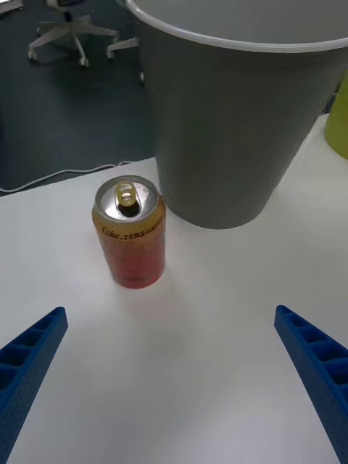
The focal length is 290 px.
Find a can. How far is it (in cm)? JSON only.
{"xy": [128, 236], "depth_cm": 23.5}
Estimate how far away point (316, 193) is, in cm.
42.1
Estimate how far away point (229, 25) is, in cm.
32.6
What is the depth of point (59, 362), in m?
0.28
